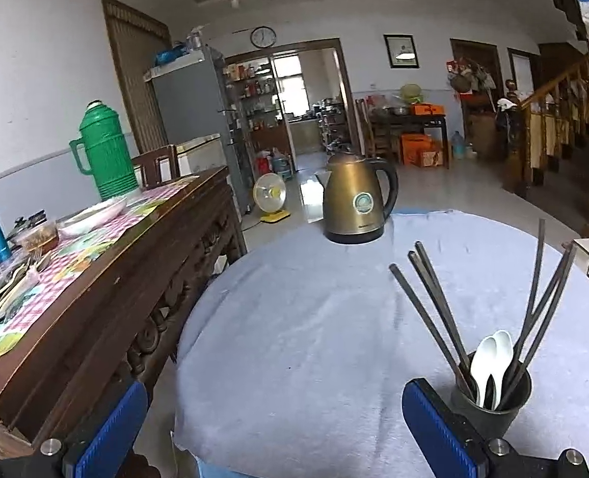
- Out of pixel (415, 61) and pixel (167, 142), which is closer in?
= pixel (167, 142)
- am i right that pixel (528, 229) is further from camera than pixel (408, 128)
Answer yes or no.
= No
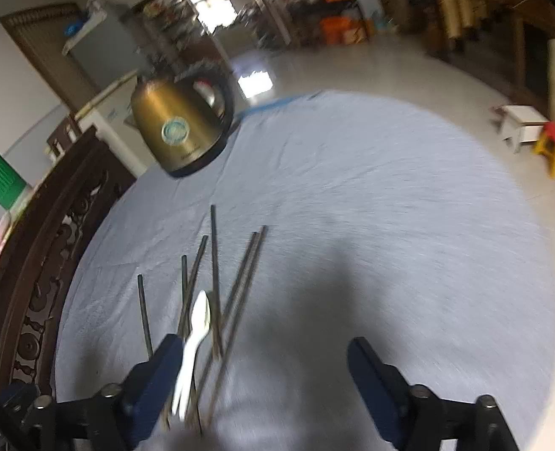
- Out of pixel (247, 345) and pixel (116, 269), which is closer in?
= pixel (247, 345)
- am i right that pixel (425, 284) is further from camera than pixel (204, 180)
Answer yes or no.
= No
